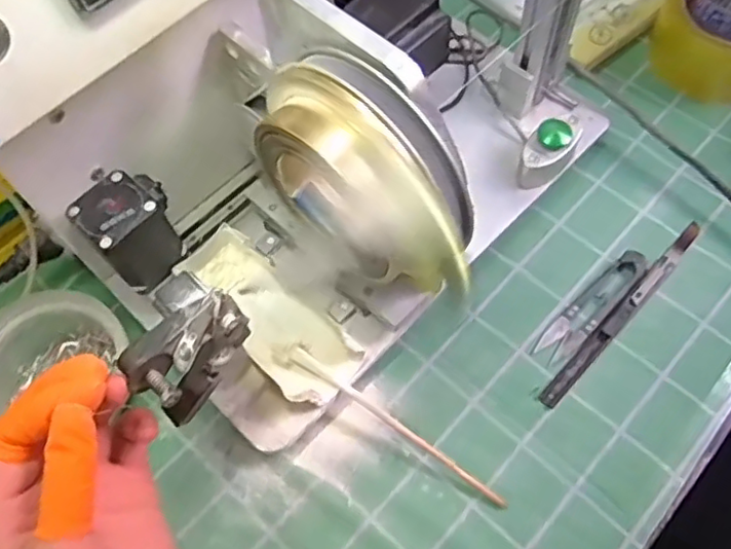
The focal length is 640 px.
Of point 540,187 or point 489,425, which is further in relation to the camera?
point 540,187

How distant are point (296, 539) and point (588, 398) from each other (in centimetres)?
20.1

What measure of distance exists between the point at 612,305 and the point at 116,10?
0.340 meters

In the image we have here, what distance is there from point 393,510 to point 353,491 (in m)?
0.027

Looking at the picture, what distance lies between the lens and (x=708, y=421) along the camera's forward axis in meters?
0.399

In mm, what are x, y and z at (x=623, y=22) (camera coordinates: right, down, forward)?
(211, -206, 529)

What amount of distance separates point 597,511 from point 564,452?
3.7cm

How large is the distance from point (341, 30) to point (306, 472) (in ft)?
0.853

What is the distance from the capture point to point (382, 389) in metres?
0.419

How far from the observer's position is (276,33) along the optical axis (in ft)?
1.055

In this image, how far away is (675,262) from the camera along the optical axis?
17.49 inches

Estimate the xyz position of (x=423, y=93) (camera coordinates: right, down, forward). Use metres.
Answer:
(0.025, -0.077, 0.273)

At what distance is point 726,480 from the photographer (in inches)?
18.18

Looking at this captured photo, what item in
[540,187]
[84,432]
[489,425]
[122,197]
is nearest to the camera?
[84,432]

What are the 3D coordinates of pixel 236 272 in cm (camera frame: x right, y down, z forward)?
(-8.7, -0.1, 43.4)

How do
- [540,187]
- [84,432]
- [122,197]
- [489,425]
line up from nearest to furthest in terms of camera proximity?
1. [84,432]
2. [122,197]
3. [489,425]
4. [540,187]

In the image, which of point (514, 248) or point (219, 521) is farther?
point (514, 248)

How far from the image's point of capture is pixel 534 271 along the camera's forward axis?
1.481 ft

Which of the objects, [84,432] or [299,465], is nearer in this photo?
[84,432]

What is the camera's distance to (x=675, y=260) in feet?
1.460

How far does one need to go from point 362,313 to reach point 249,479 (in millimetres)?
125

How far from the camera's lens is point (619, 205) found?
470 mm

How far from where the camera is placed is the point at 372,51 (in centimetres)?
27.2
